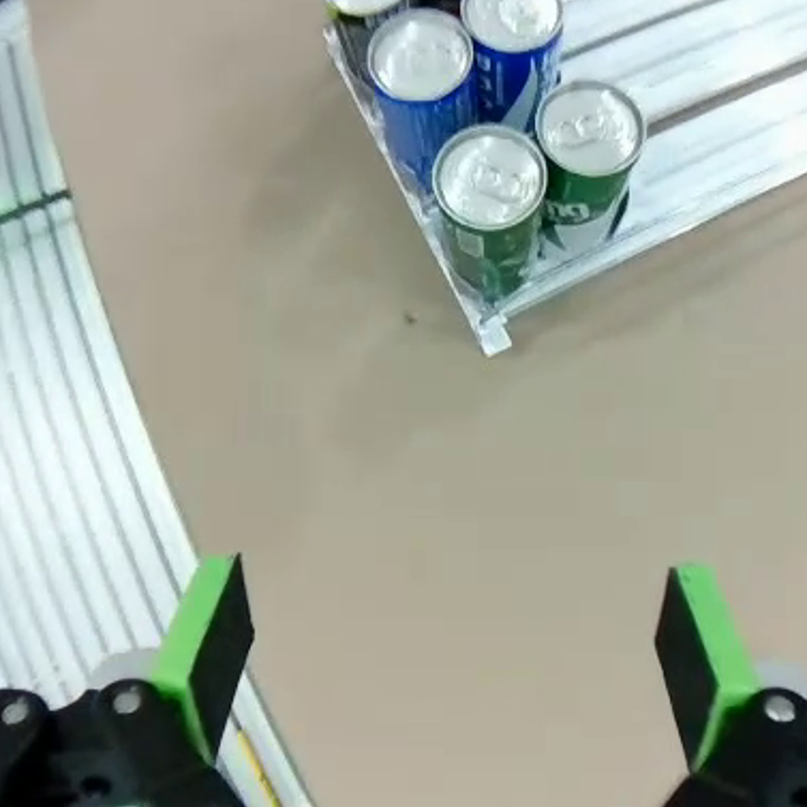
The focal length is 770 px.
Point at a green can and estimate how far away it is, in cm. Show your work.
Location: (587, 129)
Edge pixels: (549, 168), (637, 161)
Size in pixels = sqrt((637 - 549)^2 + (168 - 161)^2) = 88 px
Physical size: about 4.1 cm
Distance = focal length * physical size / size in pixels = 770 * 4.1 / 88 = 35.9 cm
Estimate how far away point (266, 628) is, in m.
0.458
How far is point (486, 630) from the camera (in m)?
0.447
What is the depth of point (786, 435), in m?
0.449
